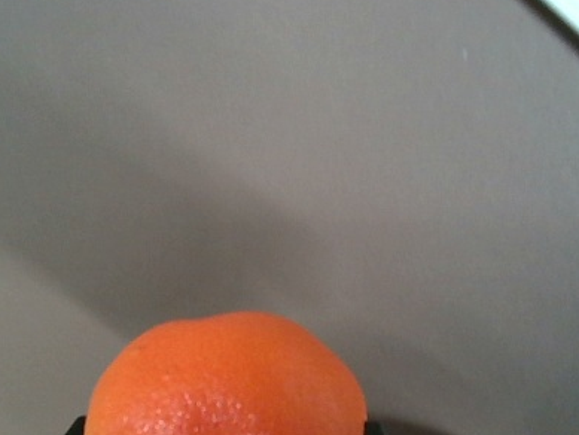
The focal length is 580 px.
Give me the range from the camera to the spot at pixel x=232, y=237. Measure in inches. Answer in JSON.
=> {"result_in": 9.2}
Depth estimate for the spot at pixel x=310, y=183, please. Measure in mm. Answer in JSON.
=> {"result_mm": 224}
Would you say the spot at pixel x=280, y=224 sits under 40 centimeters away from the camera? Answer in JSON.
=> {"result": true}
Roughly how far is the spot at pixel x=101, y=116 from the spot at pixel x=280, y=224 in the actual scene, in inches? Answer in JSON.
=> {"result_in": 3.3}
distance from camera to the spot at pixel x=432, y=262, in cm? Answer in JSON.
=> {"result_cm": 22.5}
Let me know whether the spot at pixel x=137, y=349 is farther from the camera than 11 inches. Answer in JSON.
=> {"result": false}
